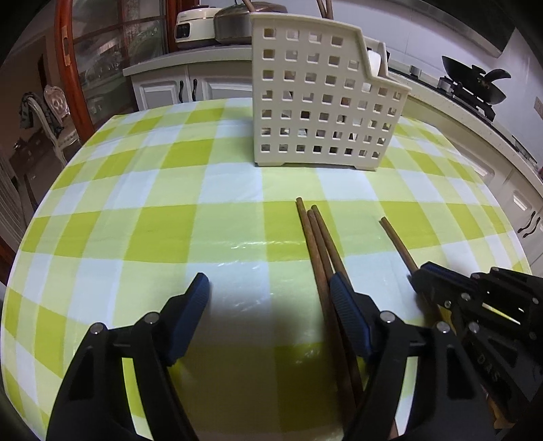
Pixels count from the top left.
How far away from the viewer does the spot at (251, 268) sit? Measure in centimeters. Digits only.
14.0

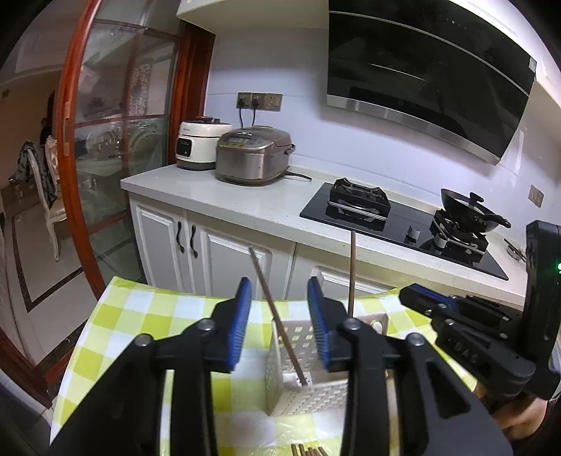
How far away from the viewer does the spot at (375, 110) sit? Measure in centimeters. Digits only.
76.2

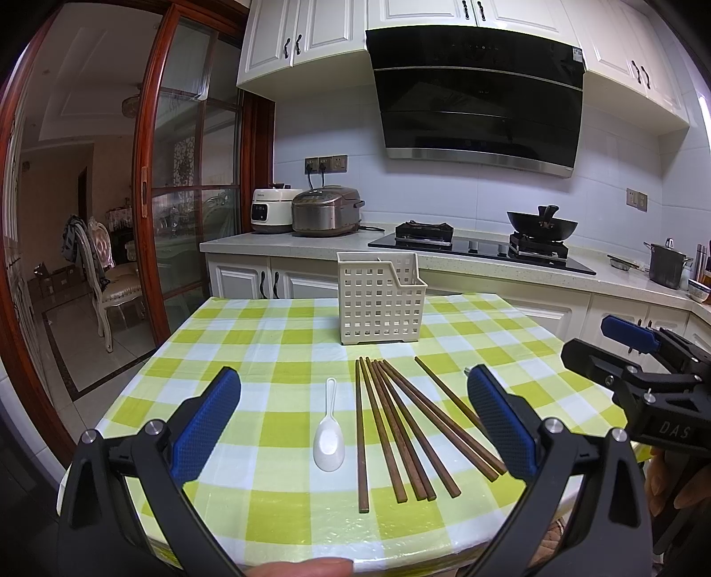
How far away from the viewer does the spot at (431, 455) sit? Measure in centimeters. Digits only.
24.2

